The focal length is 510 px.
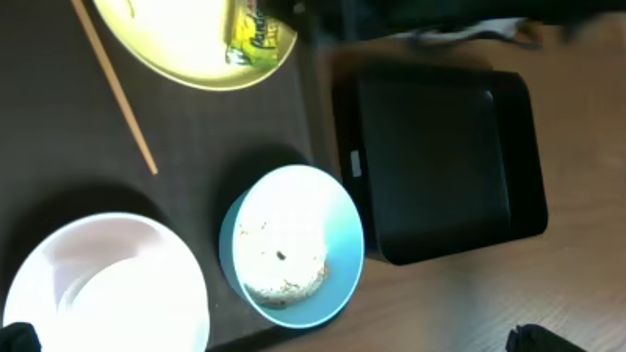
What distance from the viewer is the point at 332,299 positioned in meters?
0.41

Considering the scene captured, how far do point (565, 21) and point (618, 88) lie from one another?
0.72 m

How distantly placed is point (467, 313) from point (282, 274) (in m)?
0.25

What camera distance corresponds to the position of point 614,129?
0.82m

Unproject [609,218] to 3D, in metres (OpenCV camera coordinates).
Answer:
(0.431, 0.062, 0.775)

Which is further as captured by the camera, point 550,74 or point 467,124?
point 550,74

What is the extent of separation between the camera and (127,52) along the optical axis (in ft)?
1.19

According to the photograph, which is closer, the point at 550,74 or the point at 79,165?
the point at 79,165

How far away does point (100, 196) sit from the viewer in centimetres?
33.9

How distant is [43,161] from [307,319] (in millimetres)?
223

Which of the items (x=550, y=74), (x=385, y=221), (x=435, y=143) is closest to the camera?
(x=385, y=221)

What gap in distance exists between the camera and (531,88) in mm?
690

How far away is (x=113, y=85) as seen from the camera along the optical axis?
35.2cm

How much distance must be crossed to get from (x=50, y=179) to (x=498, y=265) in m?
0.48

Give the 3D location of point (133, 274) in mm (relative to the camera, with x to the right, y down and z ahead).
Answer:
(-117, 64, 322)

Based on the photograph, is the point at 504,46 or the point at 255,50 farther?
the point at 504,46

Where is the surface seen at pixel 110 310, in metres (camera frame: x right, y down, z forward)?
(-0.133, 0.088, 0.323)

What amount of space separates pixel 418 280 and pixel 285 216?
0.584 feet

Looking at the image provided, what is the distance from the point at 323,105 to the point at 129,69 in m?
0.18

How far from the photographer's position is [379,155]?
1.657 feet

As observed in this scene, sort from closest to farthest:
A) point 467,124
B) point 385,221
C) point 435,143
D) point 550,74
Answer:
point 385,221 → point 435,143 → point 467,124 → point 550,74

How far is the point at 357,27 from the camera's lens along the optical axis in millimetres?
304

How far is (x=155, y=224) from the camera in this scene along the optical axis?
0.31 metres
